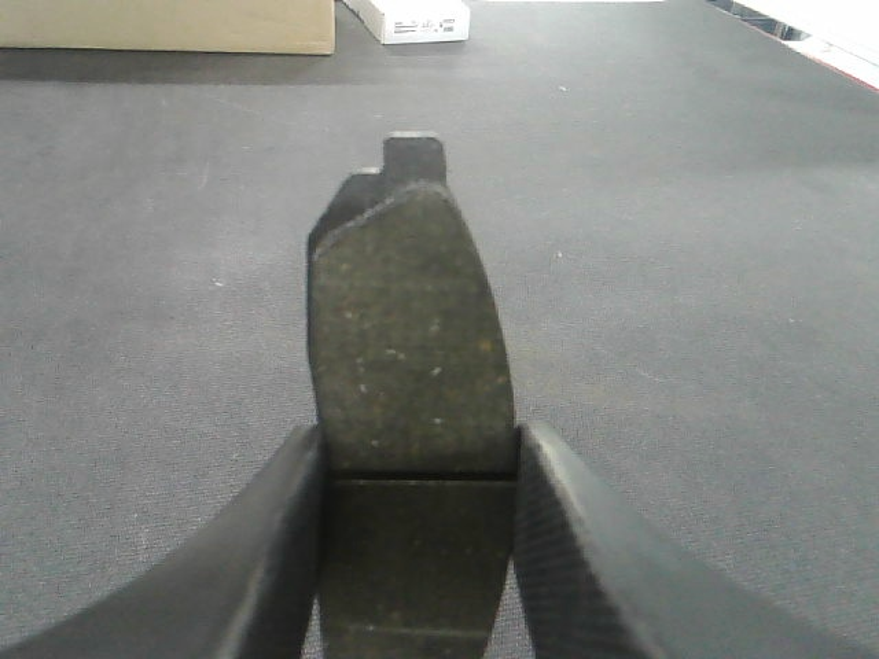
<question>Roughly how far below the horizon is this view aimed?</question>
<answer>about 39°</answer>
